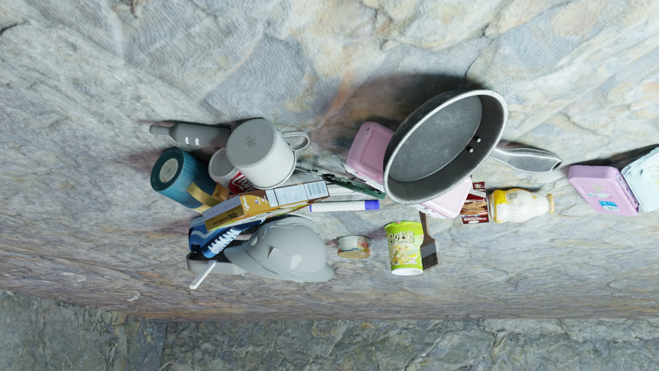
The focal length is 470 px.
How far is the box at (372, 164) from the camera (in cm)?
72.1
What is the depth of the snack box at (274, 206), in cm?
76.9
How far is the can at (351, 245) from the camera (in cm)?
121.4
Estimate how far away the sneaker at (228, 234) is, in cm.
104.7
